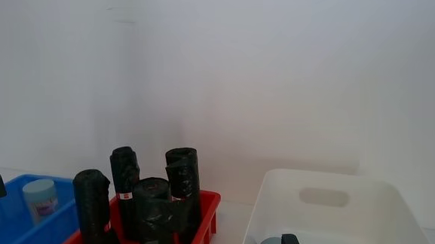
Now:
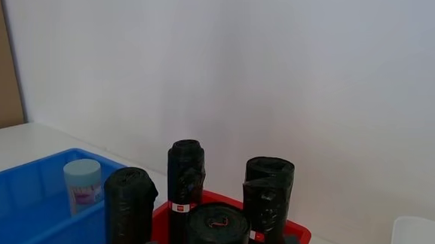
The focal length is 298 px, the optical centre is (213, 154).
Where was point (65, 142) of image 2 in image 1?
[6, 174]
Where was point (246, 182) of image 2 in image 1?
[167, 166]
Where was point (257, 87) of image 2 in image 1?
[167, 102]
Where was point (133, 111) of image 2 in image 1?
[69, 136]
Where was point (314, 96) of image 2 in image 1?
[207, 102]
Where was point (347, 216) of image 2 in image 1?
[247, 181]
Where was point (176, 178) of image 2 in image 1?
[119, 174]
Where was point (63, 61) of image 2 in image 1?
out of view
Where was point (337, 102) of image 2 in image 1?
[222, 104]
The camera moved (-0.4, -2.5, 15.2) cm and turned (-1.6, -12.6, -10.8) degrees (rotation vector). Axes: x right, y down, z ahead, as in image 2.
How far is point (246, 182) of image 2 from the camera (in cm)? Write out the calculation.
Match in image 1: (167, 166)
Lens distortion: small
With the camera's turn undone = (167, 166) rotated by (1.6, 12.6, 10.8) degrees = (232, 155)
Parallax in y = 155 − 182 = -27 px
Pixels from centre = 155 − 154 = 1 px
Depth = (focal length × move down − pixels from centre × move ahead) / parallax = (298 × (-2.5) − 1 × 15.2) / (-27) = (-745 − 15.2) / (-27) = -760.2 / (-27) = 28.2 cm
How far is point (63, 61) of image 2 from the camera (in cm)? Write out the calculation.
Match in image 1: out of view, so can't triangulate
Depth by eye ≈ 64.1 cm
